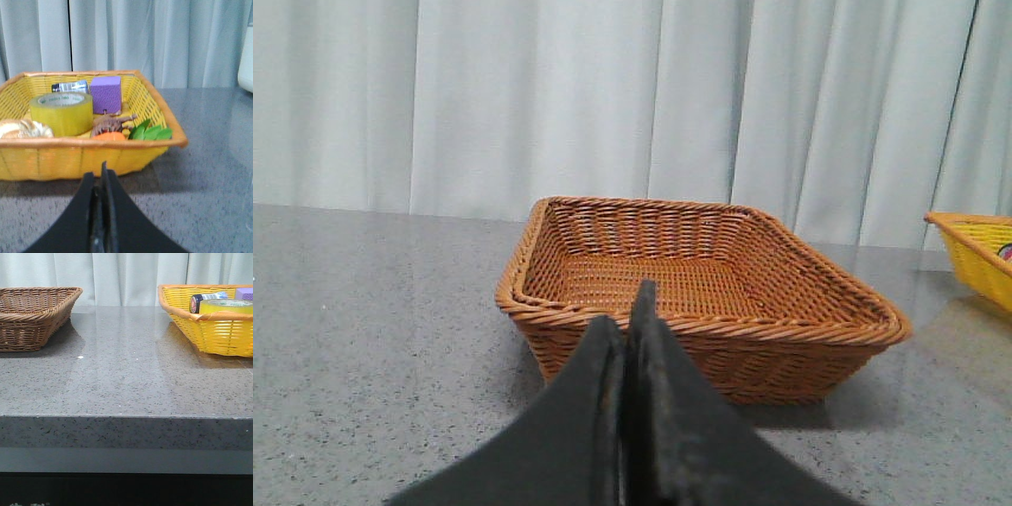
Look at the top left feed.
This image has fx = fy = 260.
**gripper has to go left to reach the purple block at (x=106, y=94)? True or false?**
False

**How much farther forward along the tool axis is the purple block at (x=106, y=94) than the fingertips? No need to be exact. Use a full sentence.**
The along-axis distance from the fingertips to the purple block at (x=106, y=94) works out to 39 centimetres.

